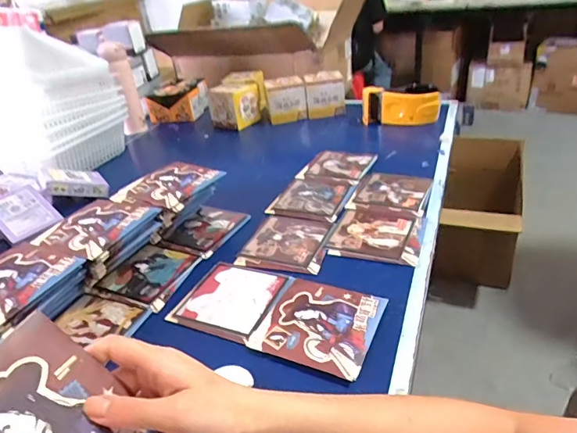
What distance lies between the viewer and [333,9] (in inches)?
56.53

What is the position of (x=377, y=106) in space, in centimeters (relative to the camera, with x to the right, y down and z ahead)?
(20.7, -25.6, 101.5)

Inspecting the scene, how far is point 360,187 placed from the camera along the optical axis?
744 mm

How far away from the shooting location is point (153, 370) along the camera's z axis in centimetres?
29.0

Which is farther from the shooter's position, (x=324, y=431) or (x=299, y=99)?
(x=299, y=99)

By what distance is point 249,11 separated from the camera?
153.8 centimetres

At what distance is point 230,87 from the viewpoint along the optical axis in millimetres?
1074

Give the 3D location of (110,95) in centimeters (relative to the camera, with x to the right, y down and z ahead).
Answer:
(-40.4, -27.4, 98.7)

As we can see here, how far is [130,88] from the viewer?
115.5cm

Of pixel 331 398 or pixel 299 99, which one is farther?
pixel 299 99

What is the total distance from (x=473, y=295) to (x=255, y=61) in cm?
123.3

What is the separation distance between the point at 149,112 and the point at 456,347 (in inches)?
45.78

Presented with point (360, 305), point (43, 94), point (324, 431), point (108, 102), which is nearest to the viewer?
point (324, 431)

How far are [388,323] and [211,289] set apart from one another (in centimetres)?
22.4

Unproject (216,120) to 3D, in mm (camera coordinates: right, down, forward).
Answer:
(-189, -250, 1134)

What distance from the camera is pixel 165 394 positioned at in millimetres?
289

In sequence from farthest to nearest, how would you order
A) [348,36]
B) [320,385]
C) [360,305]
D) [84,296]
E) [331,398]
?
[348,36] → [84,296] → [360,305] → [320,385] → [331,398]

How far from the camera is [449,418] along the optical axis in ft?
1.067

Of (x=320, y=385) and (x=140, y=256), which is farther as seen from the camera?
(x=140, y=256)

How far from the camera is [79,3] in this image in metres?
1.711

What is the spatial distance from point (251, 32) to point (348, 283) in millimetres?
962

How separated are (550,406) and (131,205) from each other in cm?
130.8

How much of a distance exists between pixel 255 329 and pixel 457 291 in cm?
143.6
